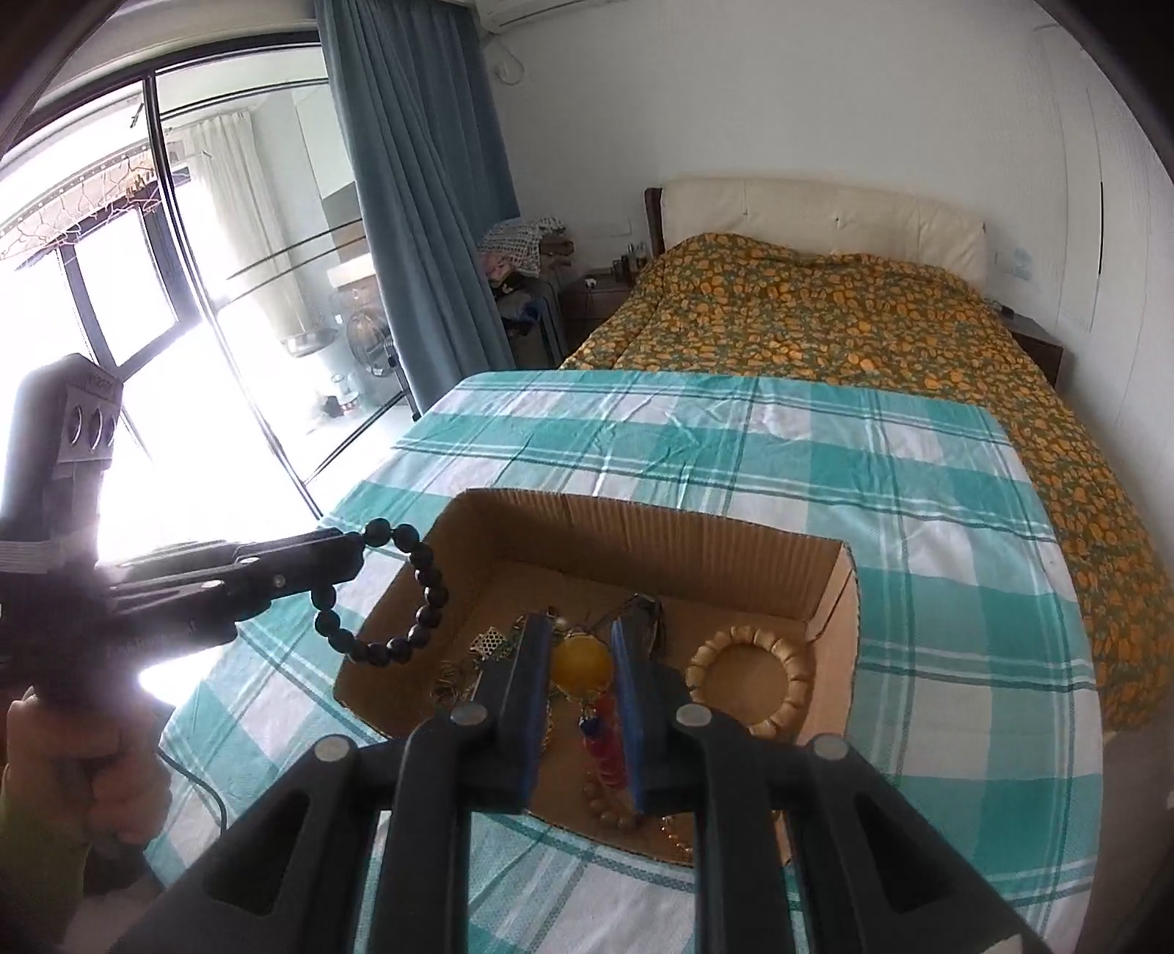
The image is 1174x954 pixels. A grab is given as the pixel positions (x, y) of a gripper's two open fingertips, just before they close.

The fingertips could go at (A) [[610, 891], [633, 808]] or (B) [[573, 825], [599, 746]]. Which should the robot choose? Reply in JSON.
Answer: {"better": "A", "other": "finger_hits_object"}

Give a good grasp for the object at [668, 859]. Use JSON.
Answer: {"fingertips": [[602, 867], [621, 826]]}

